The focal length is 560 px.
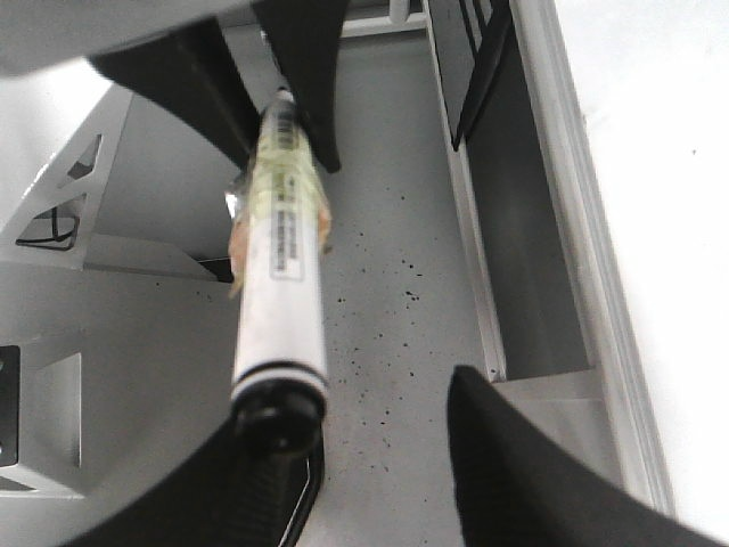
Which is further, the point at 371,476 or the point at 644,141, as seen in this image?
the point at 371,476

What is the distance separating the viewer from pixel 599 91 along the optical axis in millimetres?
267

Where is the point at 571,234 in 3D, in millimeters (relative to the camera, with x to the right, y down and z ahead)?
(98, -13, 272)

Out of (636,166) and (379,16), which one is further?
(379,16)

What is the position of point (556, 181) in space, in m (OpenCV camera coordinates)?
(0.094, -0.040, 0.282)

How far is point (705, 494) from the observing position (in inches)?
8.75

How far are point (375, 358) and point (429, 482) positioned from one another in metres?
0.241

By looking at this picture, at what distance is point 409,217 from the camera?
1137mm

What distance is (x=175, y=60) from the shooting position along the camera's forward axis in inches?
4.87

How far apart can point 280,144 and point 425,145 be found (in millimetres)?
1063

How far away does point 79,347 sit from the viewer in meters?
0.519

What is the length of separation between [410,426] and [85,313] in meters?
0.648

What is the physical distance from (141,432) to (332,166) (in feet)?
1.760

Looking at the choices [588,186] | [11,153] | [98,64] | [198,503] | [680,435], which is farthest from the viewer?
[11,153]

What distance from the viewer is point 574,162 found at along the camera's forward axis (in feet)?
0.896

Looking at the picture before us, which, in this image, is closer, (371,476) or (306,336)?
(306,336)

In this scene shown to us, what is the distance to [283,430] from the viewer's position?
8.2 cm

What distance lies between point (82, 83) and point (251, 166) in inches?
14.24

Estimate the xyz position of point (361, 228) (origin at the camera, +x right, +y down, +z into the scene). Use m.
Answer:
(-0.016, -0.068, 1.134)

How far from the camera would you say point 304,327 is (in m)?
0.094

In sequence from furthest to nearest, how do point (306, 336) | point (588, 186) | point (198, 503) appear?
point (588, 186)
point (306, 336)
point (198, 503)

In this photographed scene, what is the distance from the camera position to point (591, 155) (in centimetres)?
27.0

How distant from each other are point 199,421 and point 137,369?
0.137 m
